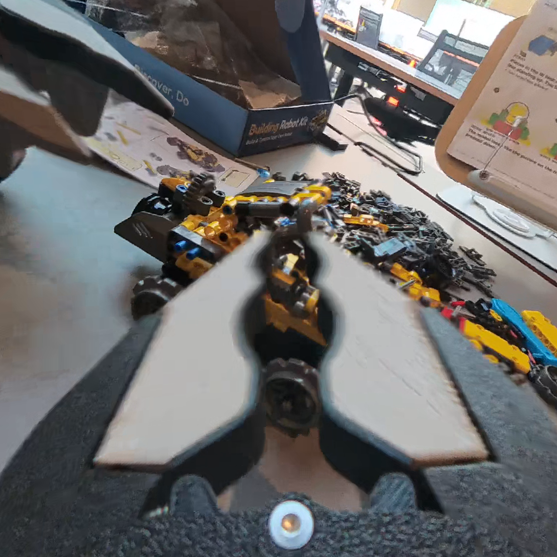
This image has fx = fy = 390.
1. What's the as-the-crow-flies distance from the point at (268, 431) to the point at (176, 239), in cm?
10.9 centimetres.
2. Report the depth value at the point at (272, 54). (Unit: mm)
487 millimetres.
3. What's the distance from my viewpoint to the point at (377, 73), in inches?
90.8 inches.
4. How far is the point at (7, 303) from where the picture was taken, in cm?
20.7 centimetres.
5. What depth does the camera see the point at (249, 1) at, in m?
0.462 metres.
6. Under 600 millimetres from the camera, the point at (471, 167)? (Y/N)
Y.
